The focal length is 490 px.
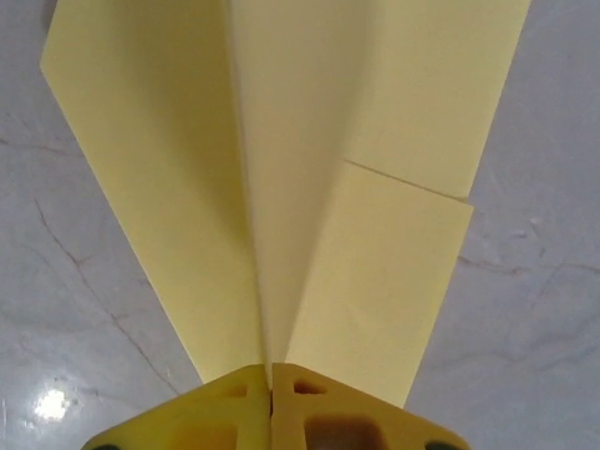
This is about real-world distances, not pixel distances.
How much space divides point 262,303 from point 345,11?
0.064 metres

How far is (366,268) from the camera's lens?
10.4 cm

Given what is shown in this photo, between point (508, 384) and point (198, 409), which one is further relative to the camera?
point (508, 384)

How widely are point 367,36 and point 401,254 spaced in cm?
4.6

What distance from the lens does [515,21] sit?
0.105 meters

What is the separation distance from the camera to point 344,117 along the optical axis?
10.2cm

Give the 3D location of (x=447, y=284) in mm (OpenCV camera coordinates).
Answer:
(31, 13, 108)

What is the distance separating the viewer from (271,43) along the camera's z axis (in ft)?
0.330

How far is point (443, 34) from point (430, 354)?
68 millimetres

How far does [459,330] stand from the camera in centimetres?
10.9

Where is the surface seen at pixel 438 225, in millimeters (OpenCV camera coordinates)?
(29, 0, 106)

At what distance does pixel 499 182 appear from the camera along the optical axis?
0.107 meters

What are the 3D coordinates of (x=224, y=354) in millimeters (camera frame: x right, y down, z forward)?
(-16, 28, 105)

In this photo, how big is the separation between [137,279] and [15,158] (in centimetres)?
3.7

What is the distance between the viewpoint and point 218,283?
10.4 cm

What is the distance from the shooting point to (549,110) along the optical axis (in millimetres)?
107

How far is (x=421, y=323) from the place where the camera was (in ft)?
0.352

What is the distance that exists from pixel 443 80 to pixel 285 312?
0.059 meters

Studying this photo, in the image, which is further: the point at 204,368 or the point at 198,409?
the point at 204,368

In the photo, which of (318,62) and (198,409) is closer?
(198,409)
